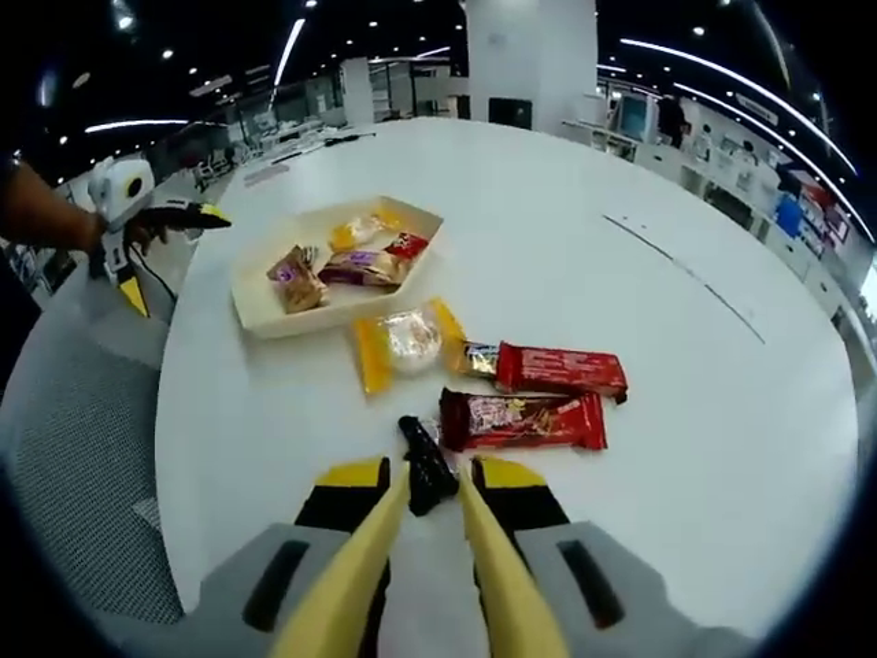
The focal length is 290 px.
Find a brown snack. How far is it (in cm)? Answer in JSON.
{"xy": [358, 267], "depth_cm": 22.8}
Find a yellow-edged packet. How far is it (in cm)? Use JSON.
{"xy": [403, 343], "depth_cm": 17.4}
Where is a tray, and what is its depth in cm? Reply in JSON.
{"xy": [248, 277], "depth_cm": 25.1}
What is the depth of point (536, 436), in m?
0.139
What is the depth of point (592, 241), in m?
0.290
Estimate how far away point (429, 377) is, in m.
0.181
